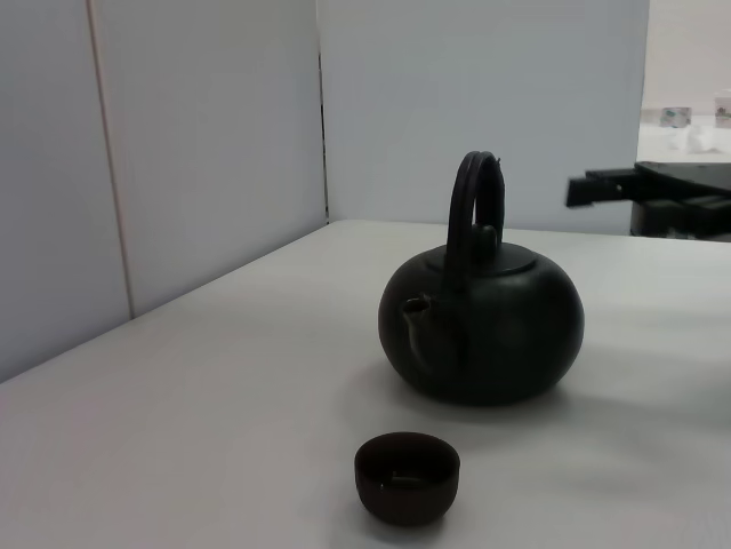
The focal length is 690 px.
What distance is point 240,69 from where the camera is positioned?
2.481ft

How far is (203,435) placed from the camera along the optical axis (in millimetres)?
430

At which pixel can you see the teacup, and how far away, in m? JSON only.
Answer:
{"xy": [408, 477], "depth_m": 0.371}

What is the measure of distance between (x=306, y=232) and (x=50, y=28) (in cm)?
45.3

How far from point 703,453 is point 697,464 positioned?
0.046 feet

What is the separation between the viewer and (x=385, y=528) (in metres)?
0.337

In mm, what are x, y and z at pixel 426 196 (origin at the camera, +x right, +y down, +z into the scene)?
(92, -108, 928)

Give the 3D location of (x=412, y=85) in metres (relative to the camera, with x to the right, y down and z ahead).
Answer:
(0.070, -0.244, 0.887)

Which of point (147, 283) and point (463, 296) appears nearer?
point (463, 296)

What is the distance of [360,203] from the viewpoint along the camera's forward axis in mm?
965

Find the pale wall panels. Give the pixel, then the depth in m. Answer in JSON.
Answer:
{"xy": [205, 149], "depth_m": 0.712}

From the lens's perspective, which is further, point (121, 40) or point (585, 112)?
point (585, 112)

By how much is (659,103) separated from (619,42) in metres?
1.477

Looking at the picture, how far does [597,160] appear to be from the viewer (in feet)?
2.740

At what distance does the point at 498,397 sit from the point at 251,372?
0.185 meters

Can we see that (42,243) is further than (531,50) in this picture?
No

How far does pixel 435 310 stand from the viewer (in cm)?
38.7

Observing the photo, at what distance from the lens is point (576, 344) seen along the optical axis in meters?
0.442

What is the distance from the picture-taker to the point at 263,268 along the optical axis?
0.771m
